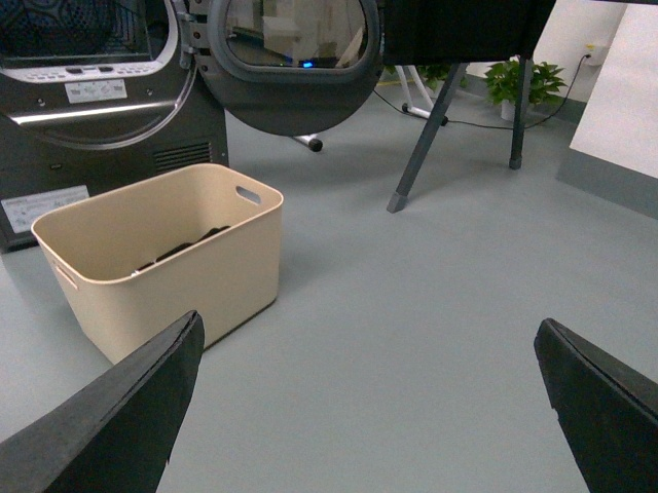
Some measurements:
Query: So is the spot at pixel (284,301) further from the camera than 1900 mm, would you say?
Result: no
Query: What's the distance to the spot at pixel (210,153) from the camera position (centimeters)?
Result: 114.5 cm
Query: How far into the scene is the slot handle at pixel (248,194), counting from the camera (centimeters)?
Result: 88.1 cm
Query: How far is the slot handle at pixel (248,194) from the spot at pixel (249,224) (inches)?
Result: 8.0 in
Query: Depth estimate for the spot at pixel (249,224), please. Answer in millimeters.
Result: 697 mm
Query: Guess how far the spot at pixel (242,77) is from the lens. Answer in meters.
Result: 1.026 m
